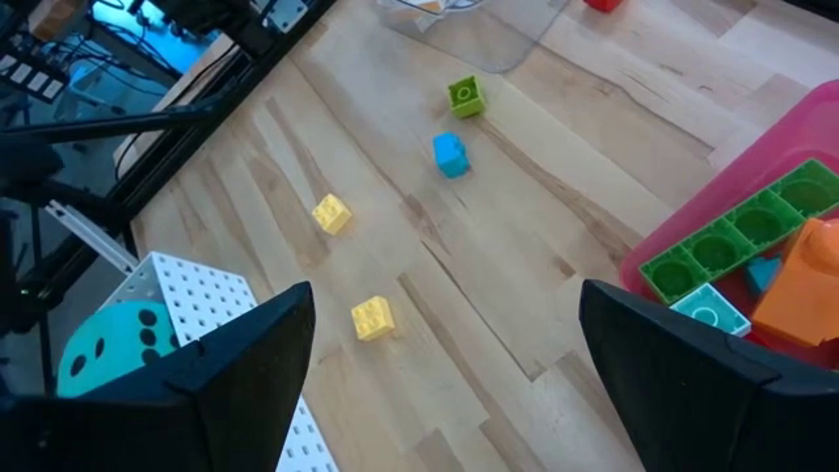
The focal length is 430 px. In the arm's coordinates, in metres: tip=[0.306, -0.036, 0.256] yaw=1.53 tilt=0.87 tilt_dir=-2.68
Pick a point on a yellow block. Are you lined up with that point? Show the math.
Yellow block: pixel (374, 323)
Going straight down, the gripper lands at: (602, 368)
Offset right in the image ≈ -0.191 m
Offset up in the image ≈ 0.045 m
Image right, in the arm's axes = (cos(yaw), sin(yaw)) = (cos(1.53), sin(1.53)) = (0.041, 0.999)
Image up, in the arm's axes = (-sin(yaw), cos(yaw)) = (-0.999, 0.041)
Move = offset right * image right + offset up * image up = -0.191 * (0.041, 0.999) + 0.045 * (-0.999, 0.041) = (-0.053, -0.189) m
New position = tip + move = (0.306, -0.036) + (-0.053, -0.189) = (0.253, -0.225) m
Distance to move = sqrt((-0.053)^2 + (-0.189)^2) = 0.196 m
Lined up (within 0.02 m)? 0.196 >= 0.02, so no
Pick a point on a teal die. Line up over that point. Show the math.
Teal die: pixel (123, 338)
Going straight down, the gripper lands at: (602, 368)
Offset right in the image ≈ -0.337 m
Offset up in the image ≈ 0.021 m
Image right, in the arm's axes = (cos(yaw), sin(yaw)) = (cos(1.53), sin(1.53)) = (0.041, 0.999)
Image up, in the arm's axes = (-sin(yaw), cos(yaw)) = (-0.999, 0.041)
Move = offset right * image right + offset up * image up = -0.337 * (0.041, 0.999) + 0.021 * (-0.999, 0.041) = (-0.035, -0.336) m
New position = tip + move = (0.306, -0.036) + (-0.035, -0.336) = (0.271, -0.372) m
Distance to move = sqrt((-0.035)^2 + (-0.336)^2) = 0.338 m
Lined up already (within 0.02 m)? 0.338 >= 0.02, so no
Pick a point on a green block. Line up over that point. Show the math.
Green block: pixel (467, 102)
Going straight down, the gripper lands at: (602, 368)
Offset right in the image ≈ -0.088 m
Offset up in the image ≈ 0.257 m
Image right, in the arm's axes = (cos(yaw), sin(yaw)) = (cos(1.53), sin(1.53)) = (0.041, 0.999)
Image up, in the arm's axes = (-sin(yaw), cos(yaw)) = (-0.999, 0.041)
Move = offset right * image right + offset up * image up = -0.088 * (0.041, 0.999) + 0.257 * (-0.999, 0.041) = (-0.260, -0.077) m
New position = tip + move = (0.306, -0.036) + (-0.260, -0.077) = (0.046, -0.113) m
Distance to move = sqrt((-0.260)^2 + (-0.077)^2) = 0.271 m
Lined up already (within 0.02 m)? 0.271 >= 0.02, so no
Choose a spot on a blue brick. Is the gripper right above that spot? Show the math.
Blue brick: pixel (450, 150)
Going straight down, the gripper lands at: (602, 368)
Offset right in the image ≈ -0.103 m
Offset up in the image ≈ 0.201 m
Image right, in the arm's axes = (cos(yaw), sin(yaw)) = (cos(1.53), sin(1.53)) = (0.041, 0.999)
Image up, in the arm's axes = (-sin(yaw), cos(yaw)) = (-0.999, 0.041)
Move = offset right * image right + offset up * image up = -0.103 * (0.041, 0.999) + 0.201 * (-0.999, 0.041) = (-0.205, -0.095) m
New position = tip + move = (0.306, -0.036) + (-0.205, -0.095) = (0.101, -0.131) m
Distance to move = sqrt((-0.205)^2 + (-0.095)^2) = 0.226 m
Lined up (within 0.02 m)? 0.226 >= 0.02, so no
